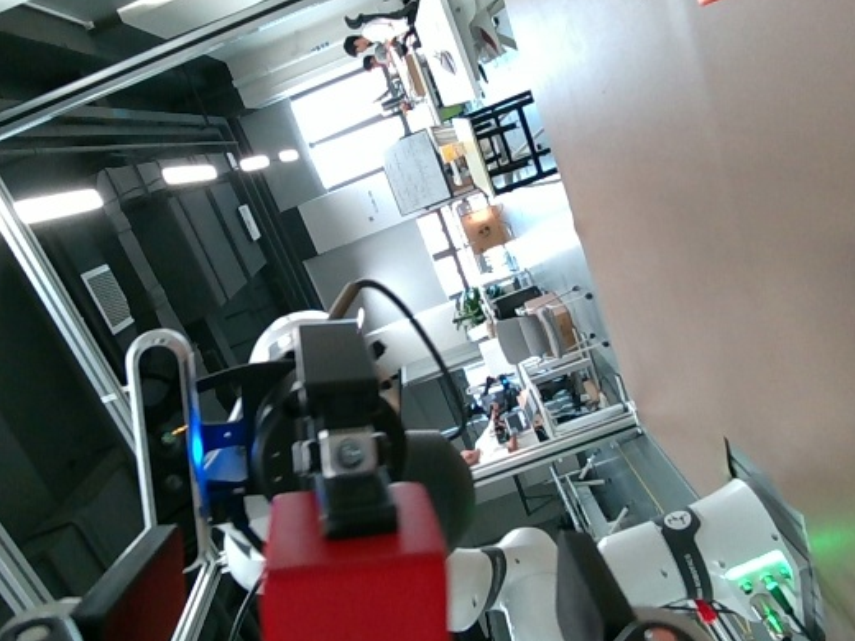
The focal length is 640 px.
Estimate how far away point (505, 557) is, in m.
0.918
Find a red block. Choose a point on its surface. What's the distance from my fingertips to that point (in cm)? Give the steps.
Where the fingertips would meet: at (376, 544), depth ≈ 16.4 cm
Red block: at (354, 610), depth ≈ 16.5 cm
Ahead = object depth − fingertip depth = 16.5 − 16.4 = 0.1 cm
Right of the fingertips ≈ -0.6 cm
Down from the fingertips ≈ 1.8 cm
Total distance = √(ahead² + right² + down²) = √(0.1² + (-0.6)² + 1.8²) = 1.9 cm
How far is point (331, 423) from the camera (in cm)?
21.7
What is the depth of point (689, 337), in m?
0.967
